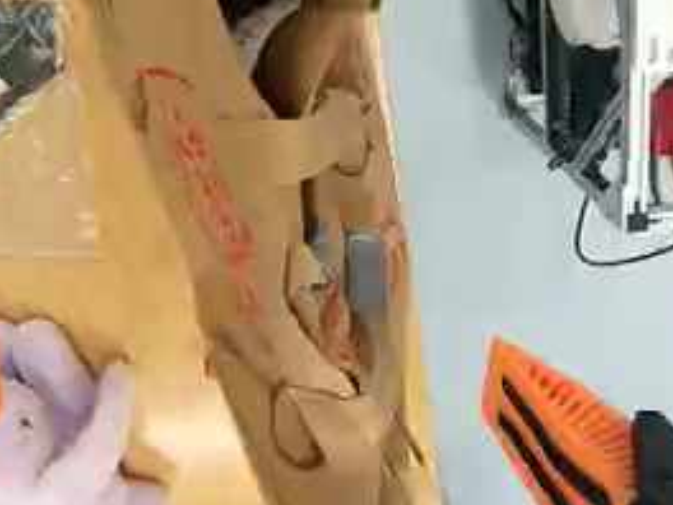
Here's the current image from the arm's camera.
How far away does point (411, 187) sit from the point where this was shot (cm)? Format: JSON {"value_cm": 130.1}
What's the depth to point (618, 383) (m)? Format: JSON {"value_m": 1.545}
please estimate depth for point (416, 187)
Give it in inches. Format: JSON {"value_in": 51.2}
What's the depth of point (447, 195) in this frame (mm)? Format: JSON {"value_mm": 1309}
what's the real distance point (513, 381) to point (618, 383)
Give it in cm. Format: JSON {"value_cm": 152.1}
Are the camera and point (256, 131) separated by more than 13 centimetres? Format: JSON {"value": true}
